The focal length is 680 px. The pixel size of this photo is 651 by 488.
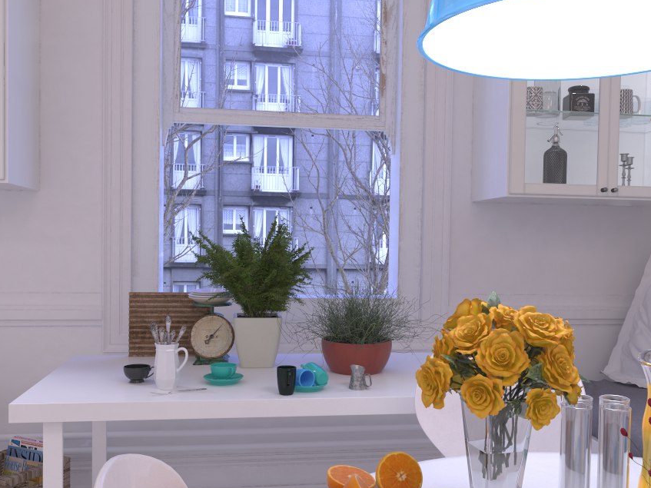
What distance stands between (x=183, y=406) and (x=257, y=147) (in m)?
4.55

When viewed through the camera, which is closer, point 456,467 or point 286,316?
point 456,467

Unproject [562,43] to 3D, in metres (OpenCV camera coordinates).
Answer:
(0.50, -0.42, 1.45)

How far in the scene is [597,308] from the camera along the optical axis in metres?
3.05

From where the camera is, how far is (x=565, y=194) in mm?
2625

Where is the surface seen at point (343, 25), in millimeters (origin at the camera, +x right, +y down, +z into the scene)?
(79, -968, 3054)

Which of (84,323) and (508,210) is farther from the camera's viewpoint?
(508,210)

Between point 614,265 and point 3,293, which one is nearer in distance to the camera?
point 3,293

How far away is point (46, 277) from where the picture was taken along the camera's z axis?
2751 millimetres

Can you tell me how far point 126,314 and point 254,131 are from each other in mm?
3636

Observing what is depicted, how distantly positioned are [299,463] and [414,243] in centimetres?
107

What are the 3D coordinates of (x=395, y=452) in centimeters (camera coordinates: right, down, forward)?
(11, 33, 107)

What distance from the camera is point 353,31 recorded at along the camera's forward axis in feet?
10.0

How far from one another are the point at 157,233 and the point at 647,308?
2.08 metres

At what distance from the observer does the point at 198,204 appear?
6120 millimetres

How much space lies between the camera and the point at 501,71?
1.46 metres

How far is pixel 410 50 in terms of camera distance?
298 cm

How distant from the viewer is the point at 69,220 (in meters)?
2.76

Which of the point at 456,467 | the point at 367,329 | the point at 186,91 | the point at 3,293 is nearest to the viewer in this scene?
the point at 456,467

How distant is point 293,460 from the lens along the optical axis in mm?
2876

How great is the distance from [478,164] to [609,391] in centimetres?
106

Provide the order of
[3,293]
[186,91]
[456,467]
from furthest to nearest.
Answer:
[186,91], [3,293], [456,467]

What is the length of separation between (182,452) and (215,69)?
163 cm
